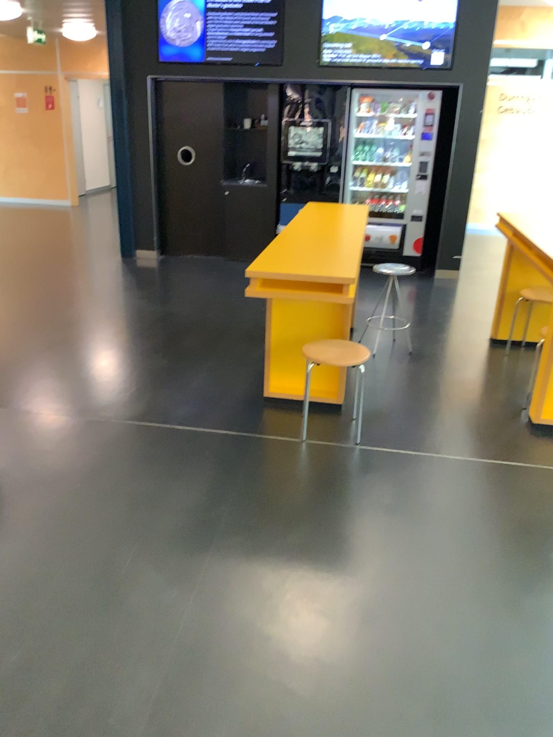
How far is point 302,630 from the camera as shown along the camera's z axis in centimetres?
200

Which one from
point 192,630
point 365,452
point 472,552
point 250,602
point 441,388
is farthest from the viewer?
point 441,388

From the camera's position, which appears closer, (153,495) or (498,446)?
(153,495)

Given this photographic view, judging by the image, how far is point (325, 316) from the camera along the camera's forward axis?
133 inches

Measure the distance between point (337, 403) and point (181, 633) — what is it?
185cm

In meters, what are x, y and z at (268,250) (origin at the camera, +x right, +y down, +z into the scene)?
(-0.04, -0.59, 3.28)

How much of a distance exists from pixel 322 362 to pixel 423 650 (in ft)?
5.37

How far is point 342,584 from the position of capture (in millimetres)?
2197

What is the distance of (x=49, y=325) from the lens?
4648 mm

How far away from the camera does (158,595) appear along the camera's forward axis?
2111mm

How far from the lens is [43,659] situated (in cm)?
186

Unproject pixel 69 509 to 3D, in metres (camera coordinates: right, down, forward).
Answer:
(-0.86, 0.62, 2.55)

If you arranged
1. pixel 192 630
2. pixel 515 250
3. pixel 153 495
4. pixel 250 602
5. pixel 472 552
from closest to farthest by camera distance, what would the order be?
pixel 192 630
pixel 250 602
pixel 472 552
pixel 153 495
pixel 515 250

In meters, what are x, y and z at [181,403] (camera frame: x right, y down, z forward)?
(-0.54, 0.25, 3.54)

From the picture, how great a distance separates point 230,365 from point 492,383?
5.55 ft

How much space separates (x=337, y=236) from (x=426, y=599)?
6.81 feet

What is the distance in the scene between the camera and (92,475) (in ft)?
9.17

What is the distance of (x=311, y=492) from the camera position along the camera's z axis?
274 cm

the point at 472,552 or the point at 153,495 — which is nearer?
the point at 472,552

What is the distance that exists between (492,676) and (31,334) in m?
3.76

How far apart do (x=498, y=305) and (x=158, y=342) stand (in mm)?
2472

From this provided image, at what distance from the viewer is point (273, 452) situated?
3.06 meters

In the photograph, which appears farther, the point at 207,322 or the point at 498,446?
the point at 207,322
